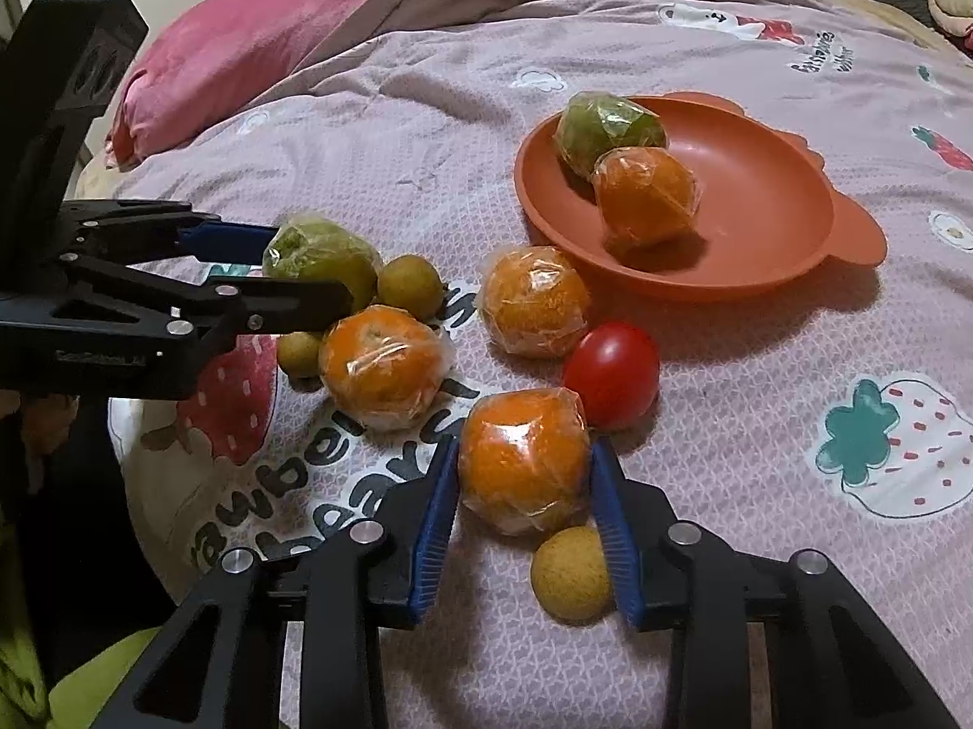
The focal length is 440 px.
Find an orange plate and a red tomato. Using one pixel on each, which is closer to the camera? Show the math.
Orange plate: at (773, 214), depth ≈ 15.9 cm
Red tomato: at (614, 365), depth ≈ 12.0 cm
Depths: 12.0 < 15.9
Closer to the camera: red tomato
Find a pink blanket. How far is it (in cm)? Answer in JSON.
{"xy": [233, 46], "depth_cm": 29.2}
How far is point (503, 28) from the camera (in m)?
0.319
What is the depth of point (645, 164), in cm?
14.2
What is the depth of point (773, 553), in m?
0.095
